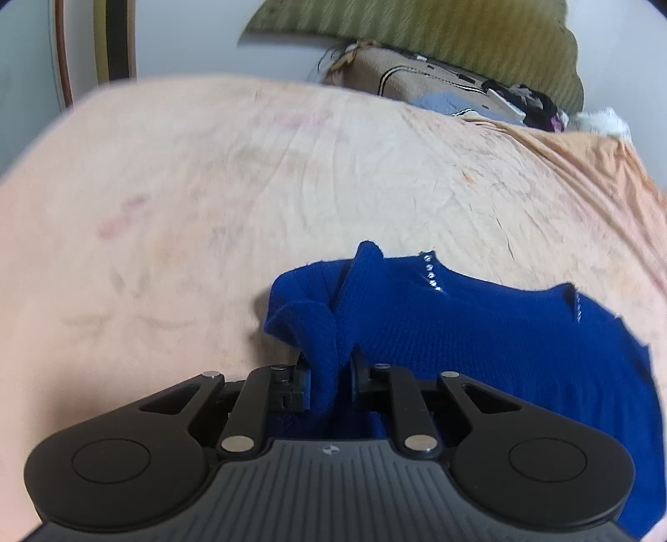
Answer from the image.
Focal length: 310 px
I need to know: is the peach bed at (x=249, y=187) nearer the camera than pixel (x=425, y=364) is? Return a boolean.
false
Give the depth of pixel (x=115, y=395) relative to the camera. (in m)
About 0.128 m.
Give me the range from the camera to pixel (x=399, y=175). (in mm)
Depth: 295 mm.
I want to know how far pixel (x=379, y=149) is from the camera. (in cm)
Pixel (x=379, y=149) sits about 32.0 cm away.
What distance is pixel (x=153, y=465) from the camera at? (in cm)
4.8 cm, roughly.
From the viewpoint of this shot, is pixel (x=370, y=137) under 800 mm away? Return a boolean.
true
